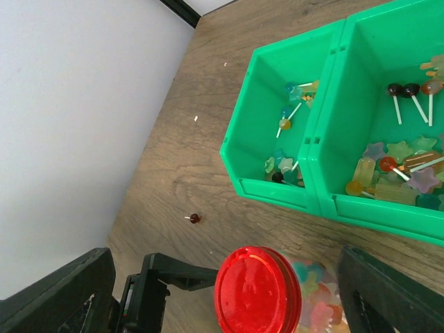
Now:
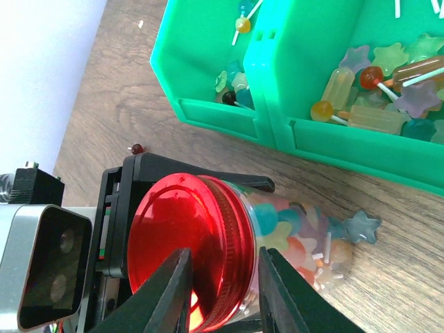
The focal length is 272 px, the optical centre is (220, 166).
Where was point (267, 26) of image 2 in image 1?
[313, 134]
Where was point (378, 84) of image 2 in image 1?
[393, 169]
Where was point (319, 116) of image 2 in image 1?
[353, 192]
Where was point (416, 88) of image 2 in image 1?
[421, 172]
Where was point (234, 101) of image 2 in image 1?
[282, 180]
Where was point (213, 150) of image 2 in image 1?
[264, 218]
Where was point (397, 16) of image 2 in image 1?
[399, 123]
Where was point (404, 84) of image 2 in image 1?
[411, 170]
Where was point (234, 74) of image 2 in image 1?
[280, 159]
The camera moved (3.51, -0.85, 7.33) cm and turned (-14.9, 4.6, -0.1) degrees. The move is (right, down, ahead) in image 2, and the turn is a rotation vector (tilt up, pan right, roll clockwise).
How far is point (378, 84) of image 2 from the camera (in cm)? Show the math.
Match in image 1: (393, 169)
Lens distortion: small
Corrected for the turn = (393, 169) rotated by (14.9, -4.6, 0.1) degrees = (368, 99)
Disparity in y = 99 - 84 = 15 px
Pixels from centre = 99 - 166 = -67 px
Depth = (focal length * move down - pixels from centre * move ahead) / disparity = (272 * (-0.85) - (-67) * 7.33) / 15 = (-231.2 - (-491.11)) / 15 = 259.91 / 15 = 17.3 cm
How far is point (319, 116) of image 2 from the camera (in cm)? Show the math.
Match in image 1: (353, 192)
Lens distortion: small
Corrected for the turn = (353, 192) rotated by (14.9, -4.6, 0.1) degrees = (328, 121)
Disparity in x = 328 - 319 = 9 px, too small to triangulate
Estimated depth: about 17.7 cm
